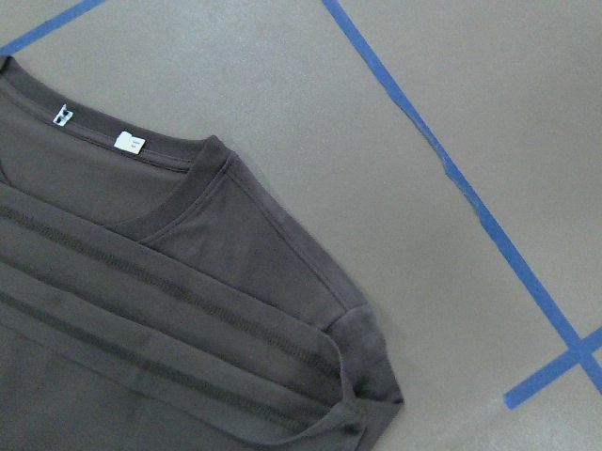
Does the spot at (407, 272) lie beyond 60 cm of the camera? (Y/N) N
camera to the spot at (529, 236) distance pls
Give it in cm. 29.5
The spot at (584, 238) and the spot at (118, 292): distance? Give it in cm. 31.6
Is it more than 14 cm from the camera to the spot at (118, 292)? (Y/N) Y
Estimate depth: the spot at (247, 320). Give it in cm. 28.7
The spot at (407, 272) and the spot at (398, 413): distance? Give it in cm. 9.0
